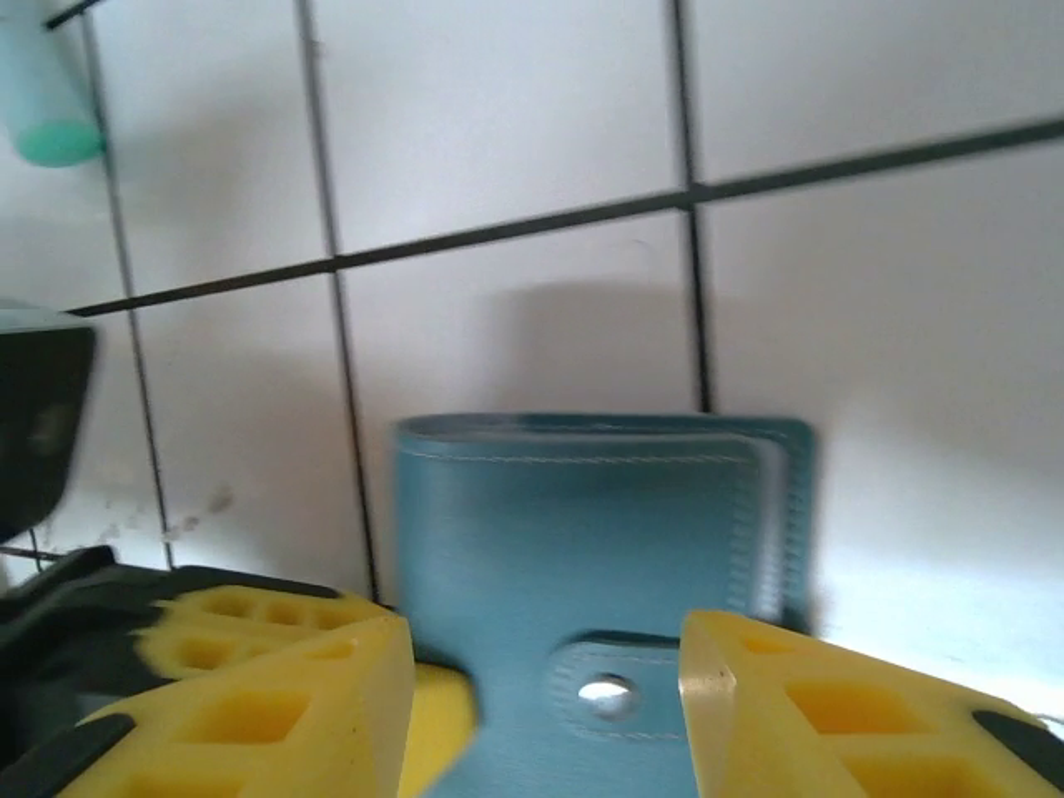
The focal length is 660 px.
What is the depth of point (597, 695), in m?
0.129
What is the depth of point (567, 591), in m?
0.127
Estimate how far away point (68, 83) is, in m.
0.212
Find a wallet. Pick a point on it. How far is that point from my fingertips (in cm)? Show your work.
Where the fingertips would meet: at (546, 648), depth ≈ 9.3 cm
Wallet: at (562, 539), depth ≈ 12.5 cm
Ahead = object depth - fingertip depth = 12.5 - 9.3 = 3.2 cm
Right of the fingertips ≈ 0.4 cm
Down from the fingertips ≈ -0.9 cm
Total distance = √(ahead² + right² + down²) = √(3.2² + 0.4² + (-0.9)²) = 3.3 cm
